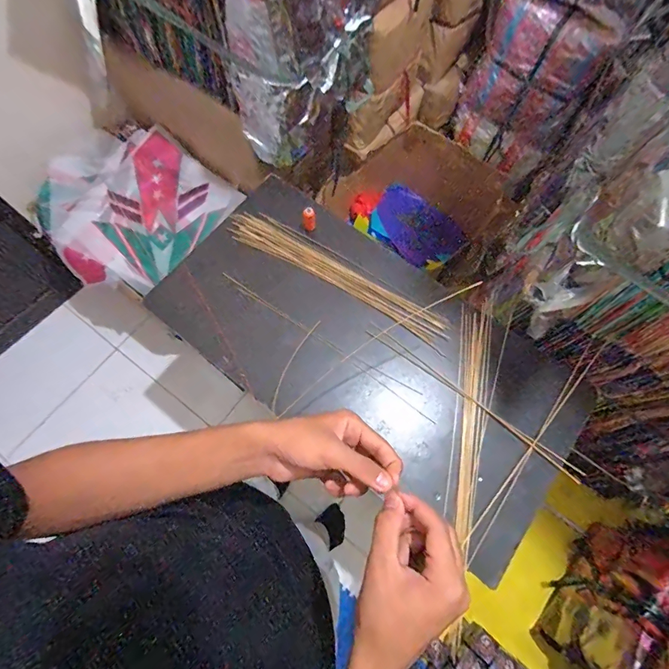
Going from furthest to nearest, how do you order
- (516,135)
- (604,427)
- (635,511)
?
(516,135) > (635,511) > (604,427)

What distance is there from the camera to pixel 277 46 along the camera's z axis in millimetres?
703

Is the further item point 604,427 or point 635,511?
point 635,511

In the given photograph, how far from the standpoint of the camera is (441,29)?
1287mm

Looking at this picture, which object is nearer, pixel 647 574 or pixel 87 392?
pixel 647 574

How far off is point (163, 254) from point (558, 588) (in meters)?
1.576

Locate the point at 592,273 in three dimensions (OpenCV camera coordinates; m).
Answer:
(0.454, -0.108, 0.690)

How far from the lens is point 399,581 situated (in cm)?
31.5

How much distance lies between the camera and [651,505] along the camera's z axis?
116.1cm

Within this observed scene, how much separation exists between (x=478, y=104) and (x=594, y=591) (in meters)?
1.594

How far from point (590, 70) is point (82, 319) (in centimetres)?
189.0

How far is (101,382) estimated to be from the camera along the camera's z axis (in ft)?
4.740

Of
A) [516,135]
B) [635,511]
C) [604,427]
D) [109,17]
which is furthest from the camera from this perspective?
[516,135]

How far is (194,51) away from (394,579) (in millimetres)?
1053

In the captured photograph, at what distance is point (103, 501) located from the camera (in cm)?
35.7

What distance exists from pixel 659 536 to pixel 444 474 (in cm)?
89.4

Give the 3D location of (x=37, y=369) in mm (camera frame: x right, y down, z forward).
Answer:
(-1078, 127, 1421)

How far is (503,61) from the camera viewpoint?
50.03 inches

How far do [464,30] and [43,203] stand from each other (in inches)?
57.38

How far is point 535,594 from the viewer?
128.0 centimetres

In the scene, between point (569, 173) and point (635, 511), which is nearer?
point (569, 173)

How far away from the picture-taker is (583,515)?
4.261 feet

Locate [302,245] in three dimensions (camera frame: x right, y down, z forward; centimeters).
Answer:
(-6.6, -18.4, 80.4)
